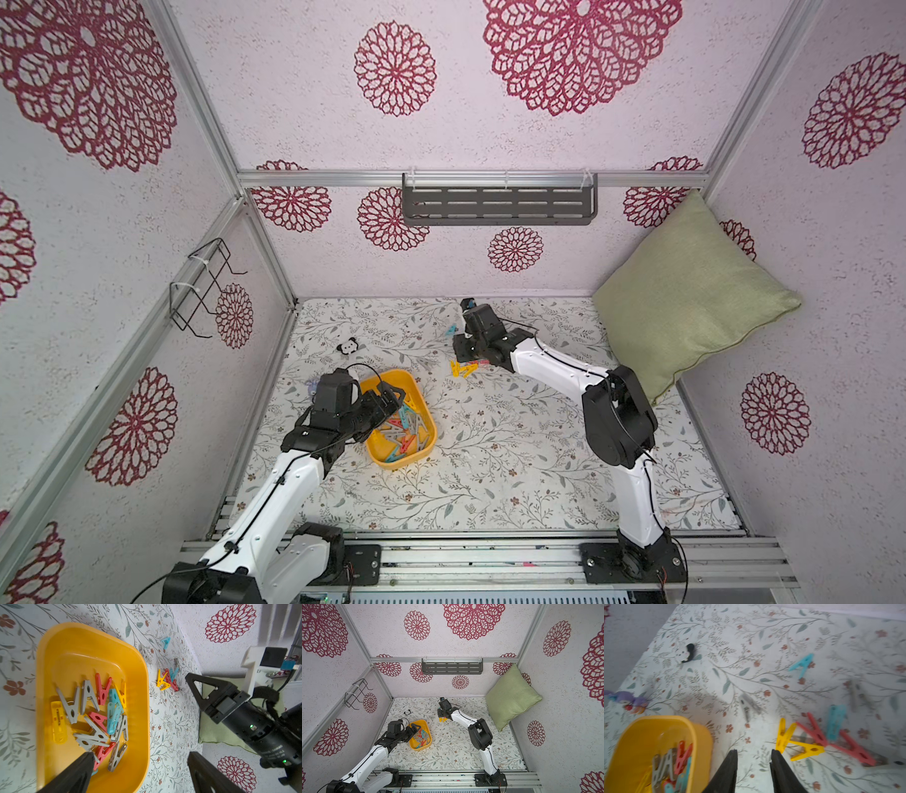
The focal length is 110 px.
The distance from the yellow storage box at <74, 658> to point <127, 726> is 6.3 in.
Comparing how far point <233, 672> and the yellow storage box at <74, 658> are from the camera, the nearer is the yellow storage box at <74, 658>.
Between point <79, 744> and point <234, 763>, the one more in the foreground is point <79, 744>.
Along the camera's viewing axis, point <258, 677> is 6.9 in out.
